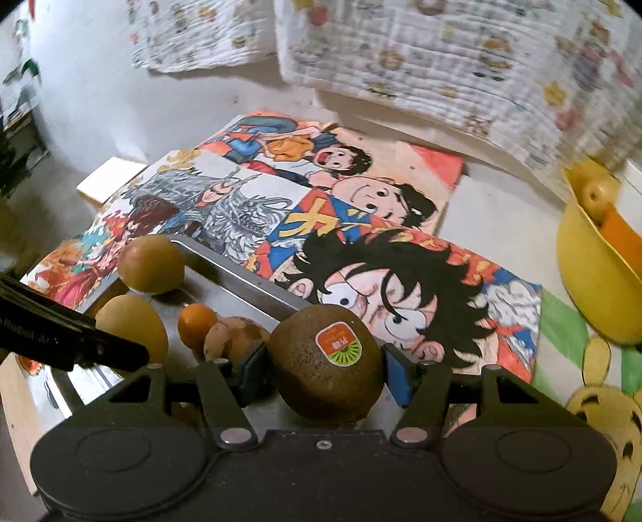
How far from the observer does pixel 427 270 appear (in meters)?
0.26

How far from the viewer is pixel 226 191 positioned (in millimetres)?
340

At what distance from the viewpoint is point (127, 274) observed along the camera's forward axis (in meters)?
0.22

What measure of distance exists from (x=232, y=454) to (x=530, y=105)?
36.9 centimetres

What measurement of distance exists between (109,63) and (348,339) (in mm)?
1093

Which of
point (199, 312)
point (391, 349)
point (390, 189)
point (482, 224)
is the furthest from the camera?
point (390, 189)

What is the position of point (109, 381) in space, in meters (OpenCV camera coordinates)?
(-0.180, 0.087, 0.192)

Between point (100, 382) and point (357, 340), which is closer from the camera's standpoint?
point (357, 340)

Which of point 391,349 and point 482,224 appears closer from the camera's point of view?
point 391,349

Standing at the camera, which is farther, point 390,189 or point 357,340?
point 390,189

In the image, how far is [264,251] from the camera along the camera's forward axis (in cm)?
27.8

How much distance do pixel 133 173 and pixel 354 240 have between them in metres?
0.97

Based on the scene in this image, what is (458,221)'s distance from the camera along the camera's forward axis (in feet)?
1.00

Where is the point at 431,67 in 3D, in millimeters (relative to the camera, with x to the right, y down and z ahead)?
(122, -239, 267)

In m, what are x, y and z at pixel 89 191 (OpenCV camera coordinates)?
(-0.888, -0.323, 0.841)

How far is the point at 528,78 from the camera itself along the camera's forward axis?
0.21m

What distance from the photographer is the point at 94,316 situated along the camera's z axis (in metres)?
0.23

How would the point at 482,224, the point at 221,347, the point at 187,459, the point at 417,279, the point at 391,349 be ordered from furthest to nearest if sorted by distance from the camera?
the point at 482,224
the point at 417,279
the point at 221,347
the point at 391,349
the point at 187,459

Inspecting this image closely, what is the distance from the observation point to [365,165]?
1.219 ft

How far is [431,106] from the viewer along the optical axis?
303 mm

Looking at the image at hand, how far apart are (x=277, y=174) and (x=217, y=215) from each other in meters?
0.10

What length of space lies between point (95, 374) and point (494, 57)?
0.49m

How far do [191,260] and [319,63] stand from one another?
0.906ft
